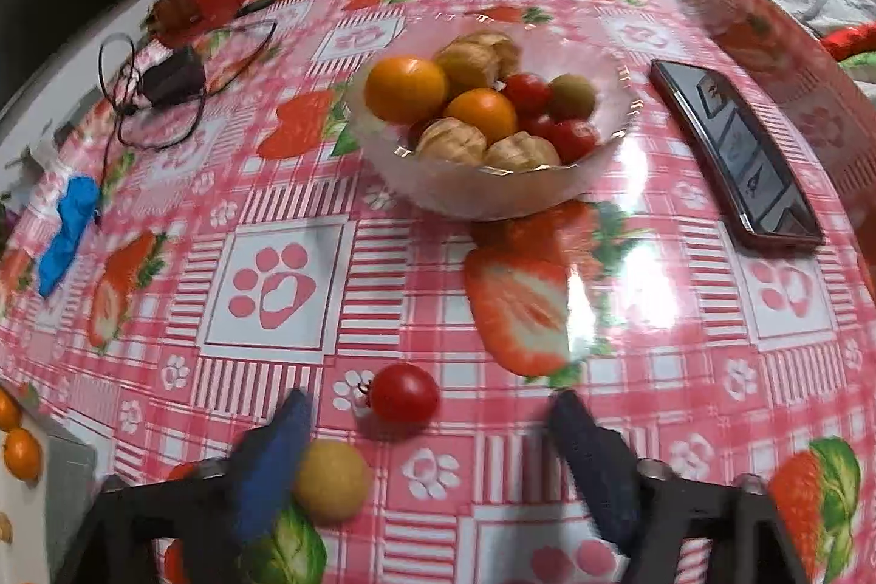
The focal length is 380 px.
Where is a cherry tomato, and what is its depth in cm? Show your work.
Location: (404, 392)
Endpoints: (366, 390), (440, 396)
Span in pixels = sqrt((440 - 366)**2 + (396 - 390)**2) = 74 px
Real span ~ 2.4 cm
Depth = focal length * real span / span in pixels = 380 * 2.4 / 74 = 12.3 cm
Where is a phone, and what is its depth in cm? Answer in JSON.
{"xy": [737, 155], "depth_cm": 14.7}
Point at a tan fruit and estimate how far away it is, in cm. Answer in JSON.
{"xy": [333, 481], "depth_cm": 10.2}
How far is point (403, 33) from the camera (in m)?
0.154
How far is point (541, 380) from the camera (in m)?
0.124
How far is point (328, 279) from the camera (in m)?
0.155
